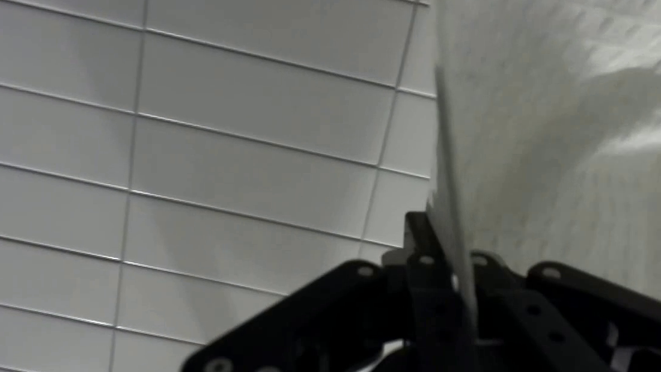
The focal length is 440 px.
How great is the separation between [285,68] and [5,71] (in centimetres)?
24.5

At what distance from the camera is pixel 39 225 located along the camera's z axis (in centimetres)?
43.0

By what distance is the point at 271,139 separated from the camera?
0.401 meters

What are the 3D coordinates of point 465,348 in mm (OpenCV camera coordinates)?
(26, 32, 83)

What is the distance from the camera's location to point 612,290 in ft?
0.364

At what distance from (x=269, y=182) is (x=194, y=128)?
8.2 cm

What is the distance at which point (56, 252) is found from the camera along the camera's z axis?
1.427ft

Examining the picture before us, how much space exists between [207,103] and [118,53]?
0.085 meters

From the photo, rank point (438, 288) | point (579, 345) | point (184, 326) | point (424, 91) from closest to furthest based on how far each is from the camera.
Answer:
1. point (579, 345)
2. point (438, 288)
3. point (424, 91)
4. point (184, 326)

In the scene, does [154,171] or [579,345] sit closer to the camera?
[579,345]

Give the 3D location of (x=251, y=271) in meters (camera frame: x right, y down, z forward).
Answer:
(-0.076, 0.083, 0.428)

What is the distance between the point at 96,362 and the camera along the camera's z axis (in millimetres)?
458

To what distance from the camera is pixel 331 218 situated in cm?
41.4

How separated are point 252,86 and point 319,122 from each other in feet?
0.217

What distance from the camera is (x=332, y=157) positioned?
402mm

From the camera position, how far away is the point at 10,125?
41.1 centimetres

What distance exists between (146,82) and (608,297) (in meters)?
0.388

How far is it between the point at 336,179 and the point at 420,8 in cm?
16.4

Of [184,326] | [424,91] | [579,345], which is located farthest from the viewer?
[184,326]

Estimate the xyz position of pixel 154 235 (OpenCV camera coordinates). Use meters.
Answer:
(-0.167, 0.047, 0.425)

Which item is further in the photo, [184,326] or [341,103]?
[184,326]

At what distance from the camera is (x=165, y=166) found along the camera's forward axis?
41.1cm

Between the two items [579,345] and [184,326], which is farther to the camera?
[184,326]
